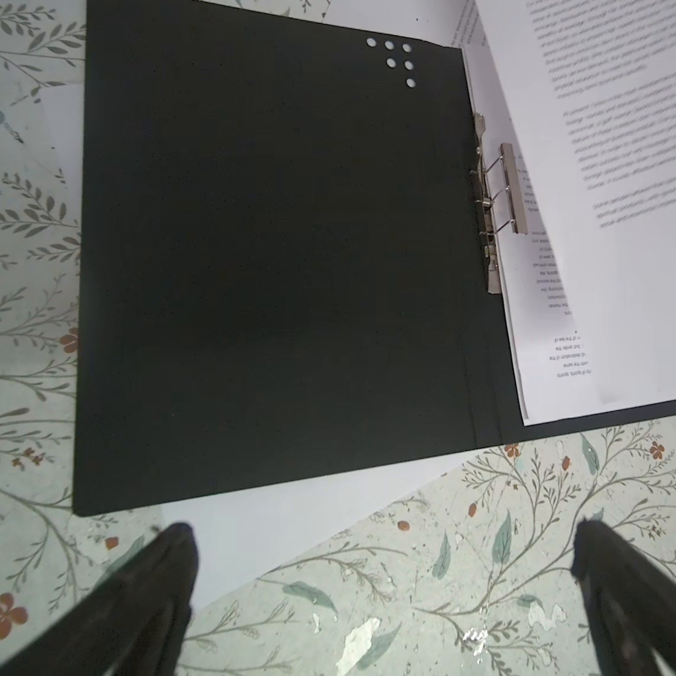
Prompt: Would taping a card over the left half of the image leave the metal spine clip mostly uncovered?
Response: yes

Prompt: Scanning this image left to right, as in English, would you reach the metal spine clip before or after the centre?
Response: after

